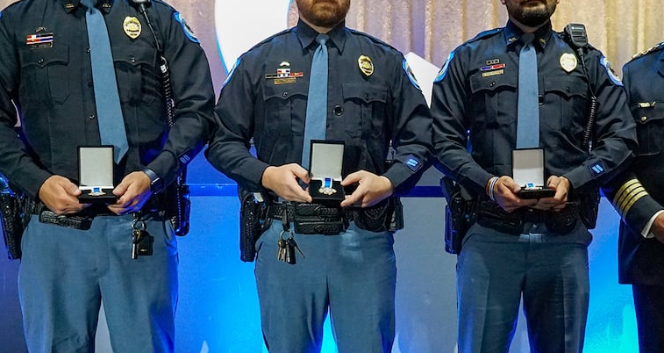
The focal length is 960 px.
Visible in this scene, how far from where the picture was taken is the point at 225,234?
3.37 meters

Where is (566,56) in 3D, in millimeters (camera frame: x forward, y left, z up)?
(3005, -741, 379)

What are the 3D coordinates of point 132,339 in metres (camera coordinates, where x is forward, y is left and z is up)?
(2.87, 0.58, -0.48)

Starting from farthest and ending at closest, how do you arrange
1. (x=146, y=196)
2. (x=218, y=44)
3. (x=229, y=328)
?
1. (x=218, y=44)
2. (x=229, y=328)
3. (x=146, y=196)

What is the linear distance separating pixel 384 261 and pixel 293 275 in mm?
283

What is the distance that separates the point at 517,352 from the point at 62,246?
63.0 inches

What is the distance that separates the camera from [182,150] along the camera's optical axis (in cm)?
288

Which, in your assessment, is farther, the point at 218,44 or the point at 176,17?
the point at 218,44

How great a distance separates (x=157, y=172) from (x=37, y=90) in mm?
440

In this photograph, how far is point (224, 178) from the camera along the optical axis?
3331mm

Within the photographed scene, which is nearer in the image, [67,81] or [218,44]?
[67,81]

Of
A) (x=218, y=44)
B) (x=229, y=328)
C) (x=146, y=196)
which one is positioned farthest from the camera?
(x=218, y=44)

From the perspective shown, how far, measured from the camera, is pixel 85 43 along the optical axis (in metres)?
2.93

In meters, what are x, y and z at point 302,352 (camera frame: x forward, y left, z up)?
(2.90, 0.09, -0.53)

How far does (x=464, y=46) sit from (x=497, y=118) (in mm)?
295

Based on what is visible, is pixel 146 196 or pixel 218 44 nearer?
pixel 146 196

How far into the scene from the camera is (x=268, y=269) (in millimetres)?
2929

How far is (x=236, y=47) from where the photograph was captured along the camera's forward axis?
523 centimetres

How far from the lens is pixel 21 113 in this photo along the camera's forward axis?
9.74ft

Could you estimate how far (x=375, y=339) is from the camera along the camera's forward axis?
292 centimetres

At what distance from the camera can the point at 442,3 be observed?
19.5 feet

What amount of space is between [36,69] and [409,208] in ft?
4.29

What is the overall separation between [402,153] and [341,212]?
28 cm
